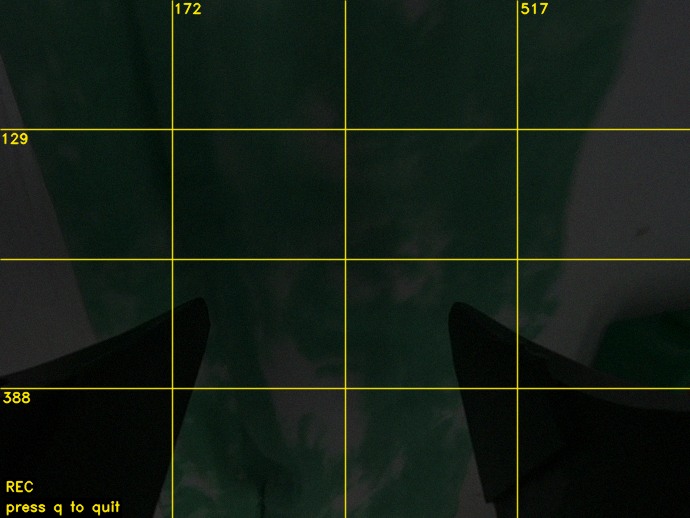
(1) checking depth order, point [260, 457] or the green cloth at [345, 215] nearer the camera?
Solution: the green cloth at [345, 215]
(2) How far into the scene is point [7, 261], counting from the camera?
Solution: 16.5 cm
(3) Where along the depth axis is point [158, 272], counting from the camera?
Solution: 18.2 cm
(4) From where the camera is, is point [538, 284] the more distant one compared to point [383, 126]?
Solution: yes
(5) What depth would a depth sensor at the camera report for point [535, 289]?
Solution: 25.2 cm
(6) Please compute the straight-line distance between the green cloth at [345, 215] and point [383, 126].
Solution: 4.3 cm
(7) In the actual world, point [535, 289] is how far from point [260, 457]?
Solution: 19.1 cm
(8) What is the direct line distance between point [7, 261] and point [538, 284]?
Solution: 26.3 cm
